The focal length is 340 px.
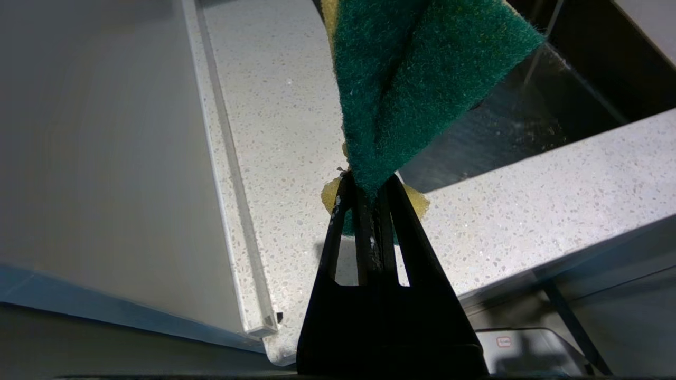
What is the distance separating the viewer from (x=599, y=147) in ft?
1.142

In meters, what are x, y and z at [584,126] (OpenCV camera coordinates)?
(0.441, -0.121, 0.608)

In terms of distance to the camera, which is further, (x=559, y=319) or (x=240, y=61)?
(x=559, y=319)

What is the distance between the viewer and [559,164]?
1.110 feet

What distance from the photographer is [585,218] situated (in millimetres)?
312

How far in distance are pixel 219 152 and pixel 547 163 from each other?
319mm

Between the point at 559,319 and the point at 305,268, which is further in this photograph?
the point at 559,319

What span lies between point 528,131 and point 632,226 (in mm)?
346

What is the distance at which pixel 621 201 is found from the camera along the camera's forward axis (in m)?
0.319

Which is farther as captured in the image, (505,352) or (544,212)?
(505,352)

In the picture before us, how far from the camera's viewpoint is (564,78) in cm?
66.1

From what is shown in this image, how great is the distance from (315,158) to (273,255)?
109 mm

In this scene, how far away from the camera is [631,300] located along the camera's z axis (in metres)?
0.749

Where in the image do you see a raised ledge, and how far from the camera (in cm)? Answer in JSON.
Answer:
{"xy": [232, 173], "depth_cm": 31.4}

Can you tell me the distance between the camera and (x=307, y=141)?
0.368 meters

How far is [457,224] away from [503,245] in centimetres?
4.3

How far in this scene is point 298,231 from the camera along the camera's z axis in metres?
0.325

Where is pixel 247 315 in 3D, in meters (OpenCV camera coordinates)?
(-0.066, 0.089, 0.251)
